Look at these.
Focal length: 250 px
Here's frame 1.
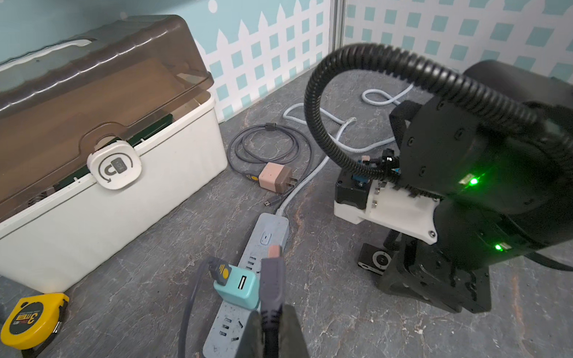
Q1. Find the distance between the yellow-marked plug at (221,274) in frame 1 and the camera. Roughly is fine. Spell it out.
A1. nine inches

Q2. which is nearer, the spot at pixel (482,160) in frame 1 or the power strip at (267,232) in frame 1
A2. the spot at pixel (482,160) in frame 1

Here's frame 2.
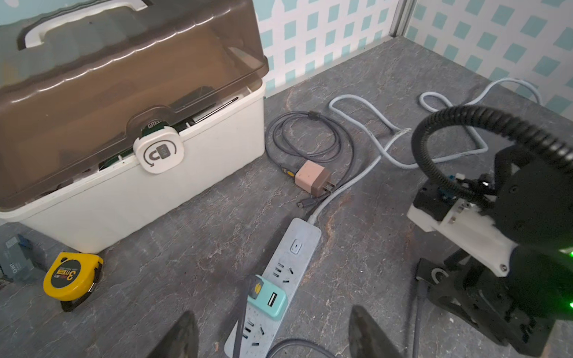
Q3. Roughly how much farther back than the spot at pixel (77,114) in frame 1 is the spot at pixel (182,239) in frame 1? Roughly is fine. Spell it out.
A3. five inches

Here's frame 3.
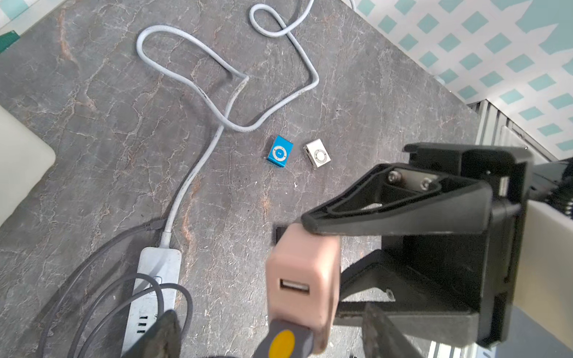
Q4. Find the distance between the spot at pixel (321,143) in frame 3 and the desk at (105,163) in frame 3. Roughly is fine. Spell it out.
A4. twelve inches

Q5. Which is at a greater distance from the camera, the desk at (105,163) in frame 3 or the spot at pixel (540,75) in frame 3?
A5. the spot at pixel (540,75) in frame 3

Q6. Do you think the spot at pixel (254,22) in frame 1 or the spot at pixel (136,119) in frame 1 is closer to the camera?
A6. the spot at pixel (136,119) in frame 1

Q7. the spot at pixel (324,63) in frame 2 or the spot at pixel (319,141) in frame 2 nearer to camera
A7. the spot at pixel (319,141) in frame 2

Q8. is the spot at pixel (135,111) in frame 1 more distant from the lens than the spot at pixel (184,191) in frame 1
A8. no

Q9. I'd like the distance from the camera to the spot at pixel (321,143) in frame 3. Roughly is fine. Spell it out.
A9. sixteen inches

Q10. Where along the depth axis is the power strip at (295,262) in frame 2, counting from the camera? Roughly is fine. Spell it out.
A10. twelve inches

